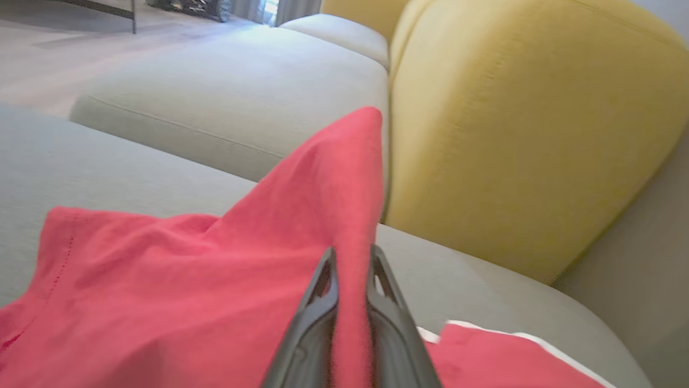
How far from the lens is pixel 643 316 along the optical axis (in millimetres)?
392

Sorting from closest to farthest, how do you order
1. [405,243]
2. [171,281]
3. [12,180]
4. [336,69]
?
[171,281] < [12,180] < [405,243] < [336,69]

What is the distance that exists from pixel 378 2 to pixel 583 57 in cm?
242.1

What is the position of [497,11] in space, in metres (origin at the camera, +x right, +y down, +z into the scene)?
(0.202, -0.241, 0.450)

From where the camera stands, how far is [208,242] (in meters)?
0.154

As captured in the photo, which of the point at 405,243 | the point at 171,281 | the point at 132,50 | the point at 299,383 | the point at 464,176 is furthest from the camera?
the point at 132,50

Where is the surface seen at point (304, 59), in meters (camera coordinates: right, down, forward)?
(-0.116, -0.386, 0.991)

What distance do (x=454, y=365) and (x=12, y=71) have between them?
176.2 cm

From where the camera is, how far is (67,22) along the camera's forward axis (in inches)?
72.09

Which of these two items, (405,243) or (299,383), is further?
(405,243)

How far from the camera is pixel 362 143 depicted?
116 millimetres

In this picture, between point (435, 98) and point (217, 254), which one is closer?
point (217, 254)

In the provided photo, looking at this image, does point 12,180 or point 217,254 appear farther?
point 12,180

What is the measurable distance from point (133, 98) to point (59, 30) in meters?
1.758

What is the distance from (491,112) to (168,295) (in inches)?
16.39

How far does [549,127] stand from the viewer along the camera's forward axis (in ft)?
1.353

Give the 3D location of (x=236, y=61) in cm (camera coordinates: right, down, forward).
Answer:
(-24.8, -30.4, 78.7)

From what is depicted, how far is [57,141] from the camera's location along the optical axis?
340 mm

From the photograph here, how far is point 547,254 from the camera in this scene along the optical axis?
507 mm

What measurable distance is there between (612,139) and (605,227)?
146mm

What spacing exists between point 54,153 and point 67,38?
1860 mm

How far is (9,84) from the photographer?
1.133 m

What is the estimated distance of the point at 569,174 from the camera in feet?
1.428
